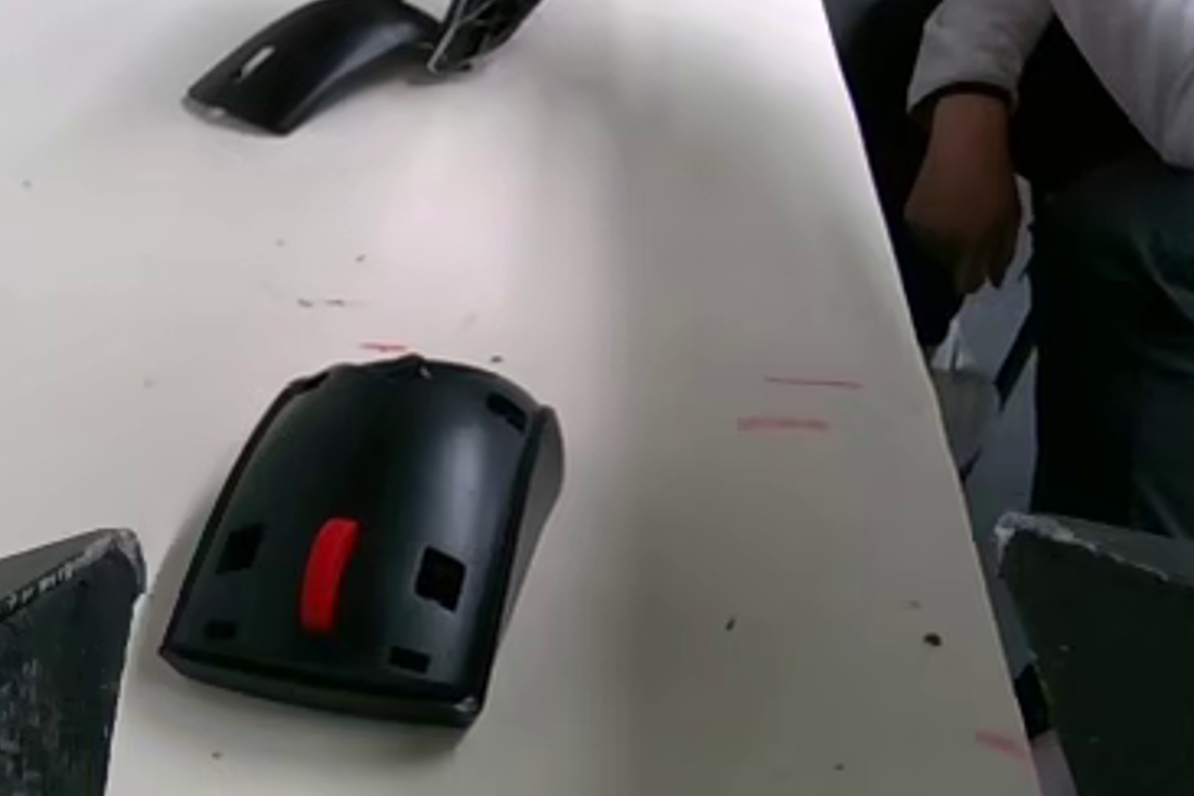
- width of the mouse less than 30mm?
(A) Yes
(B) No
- B
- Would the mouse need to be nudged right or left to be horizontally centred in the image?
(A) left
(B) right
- B
